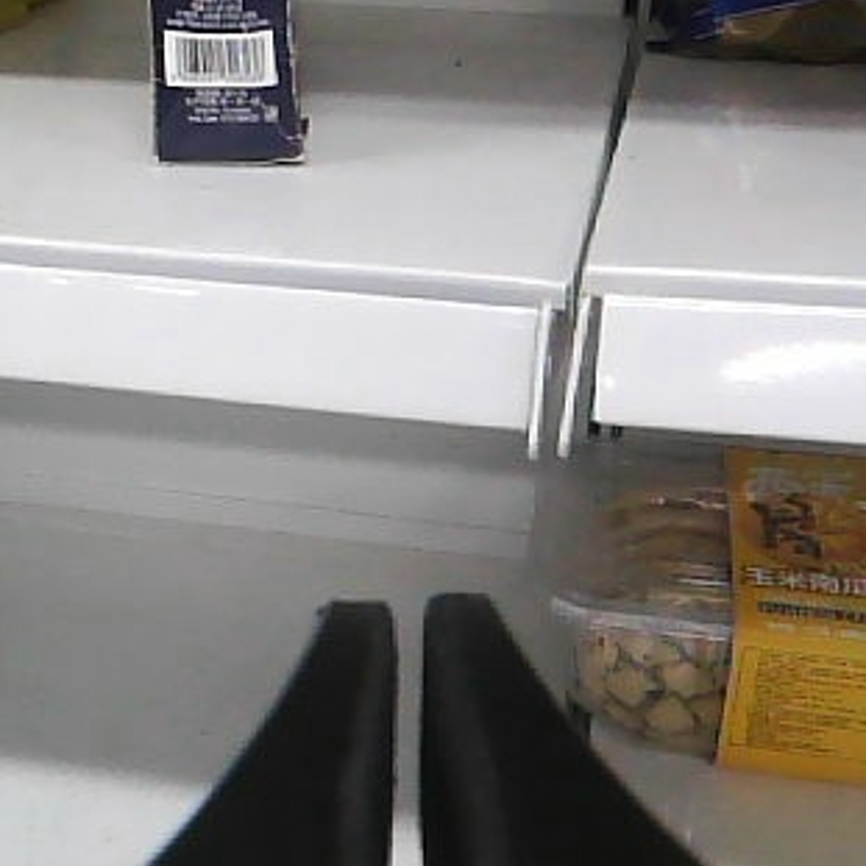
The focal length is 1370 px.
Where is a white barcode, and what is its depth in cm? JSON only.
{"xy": [199, 59], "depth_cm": 38.4}
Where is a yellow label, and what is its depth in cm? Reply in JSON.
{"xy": [831, 630], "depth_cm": 54.5}
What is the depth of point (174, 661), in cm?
67.9
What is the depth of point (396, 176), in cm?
39.7
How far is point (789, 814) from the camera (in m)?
0.575
